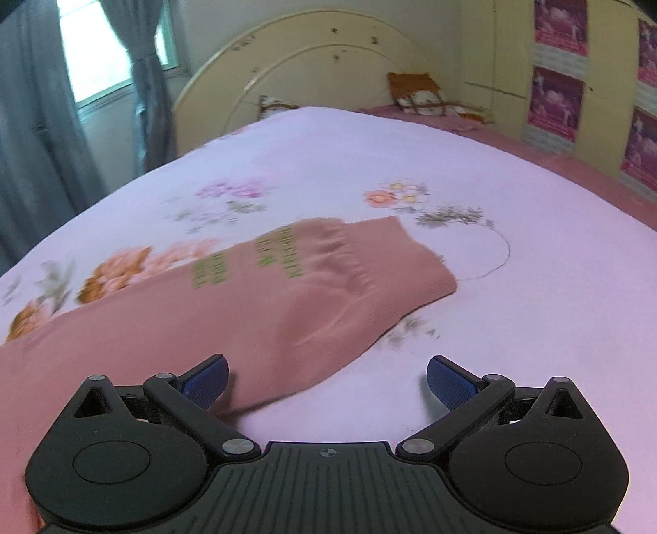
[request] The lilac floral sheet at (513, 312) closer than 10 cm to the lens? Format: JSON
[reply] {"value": false}
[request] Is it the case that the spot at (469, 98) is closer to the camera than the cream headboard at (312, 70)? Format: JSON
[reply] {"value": false}
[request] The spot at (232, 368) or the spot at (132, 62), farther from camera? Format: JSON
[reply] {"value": "spot at (132, 62)"}
